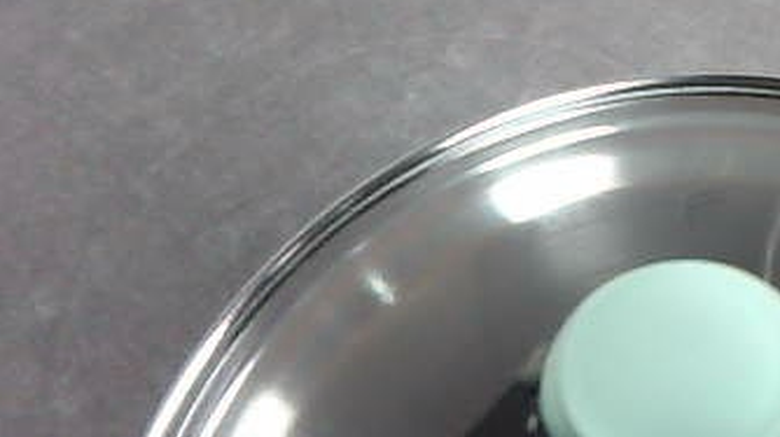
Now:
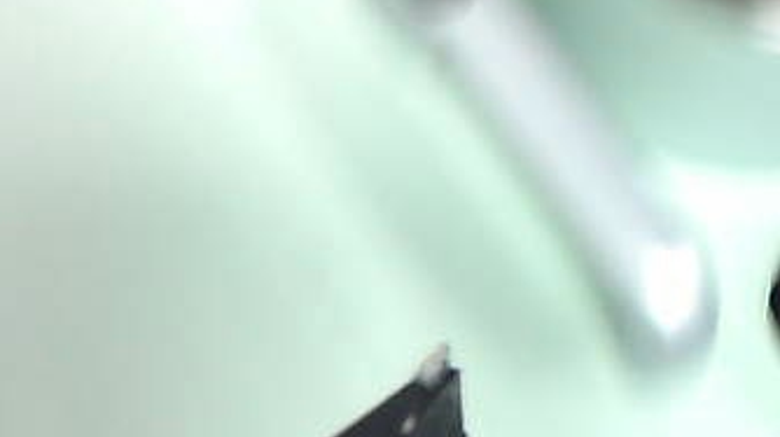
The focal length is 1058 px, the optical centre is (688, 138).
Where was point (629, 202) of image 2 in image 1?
out of view
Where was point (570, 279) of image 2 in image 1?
out of view
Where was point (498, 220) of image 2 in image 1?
out of view
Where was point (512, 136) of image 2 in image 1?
out of view
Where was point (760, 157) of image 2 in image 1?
out of view
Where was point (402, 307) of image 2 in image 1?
out of view
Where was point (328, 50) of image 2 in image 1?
out of view
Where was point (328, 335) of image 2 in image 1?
out of view
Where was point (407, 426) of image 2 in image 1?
on the gripper
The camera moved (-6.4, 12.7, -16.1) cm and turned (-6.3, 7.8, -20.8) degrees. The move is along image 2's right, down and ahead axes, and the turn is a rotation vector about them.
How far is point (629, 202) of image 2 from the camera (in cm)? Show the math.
Match in image 1: out of view, so can't triangulate
Estimated depth ~ 25.3 cm
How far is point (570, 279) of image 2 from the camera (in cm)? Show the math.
Match in image 1: out of view, so can't triangulate
Estimated depth ~ 27.9 cm
